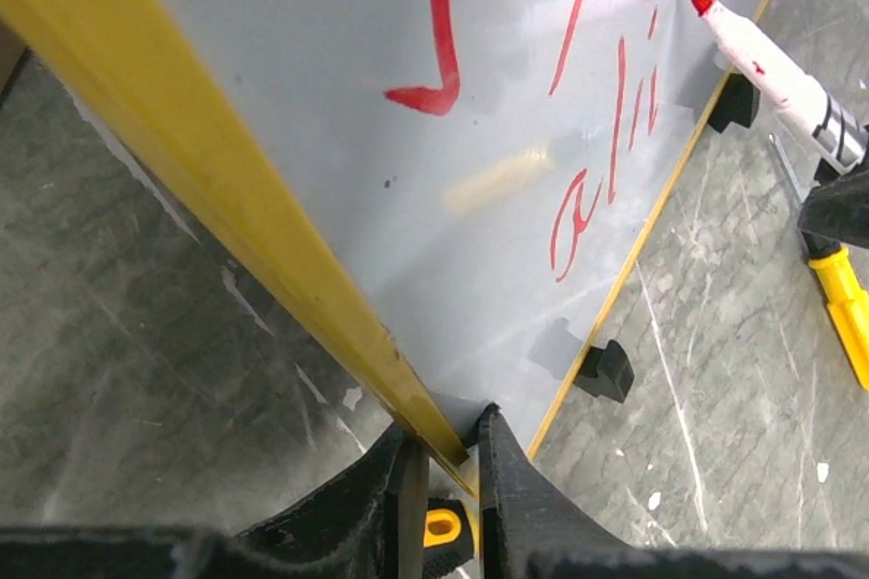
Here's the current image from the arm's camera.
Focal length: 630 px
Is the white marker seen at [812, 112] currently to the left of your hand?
no
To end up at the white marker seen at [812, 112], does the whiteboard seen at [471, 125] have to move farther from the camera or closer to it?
farther
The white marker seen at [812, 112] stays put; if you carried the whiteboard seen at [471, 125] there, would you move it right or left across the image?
right
